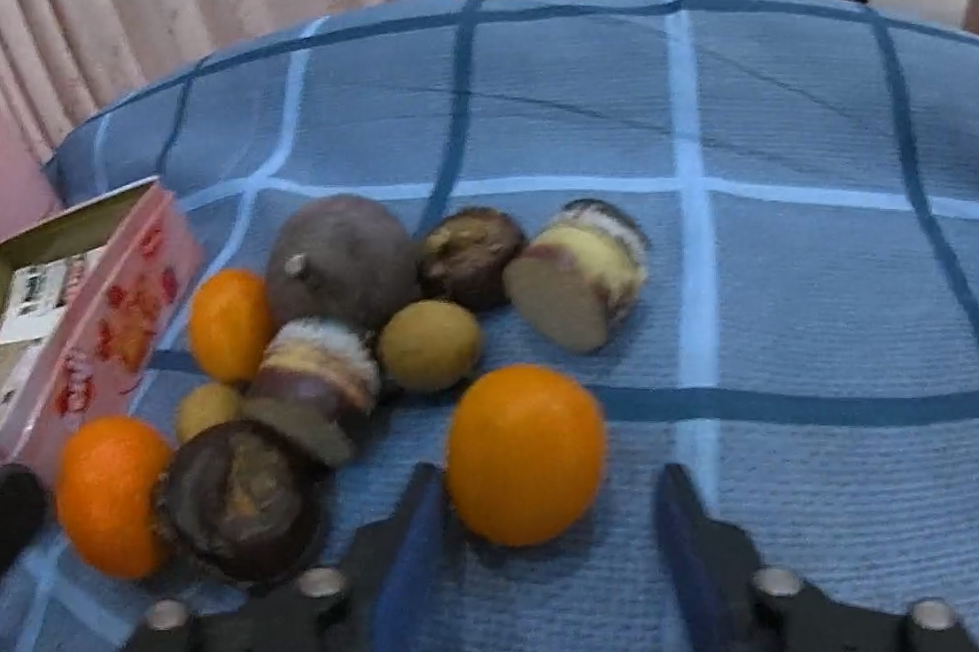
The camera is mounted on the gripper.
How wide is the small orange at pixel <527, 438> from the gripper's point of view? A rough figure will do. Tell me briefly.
I'd say 3cm.
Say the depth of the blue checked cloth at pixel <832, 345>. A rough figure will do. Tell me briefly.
15cm or so.
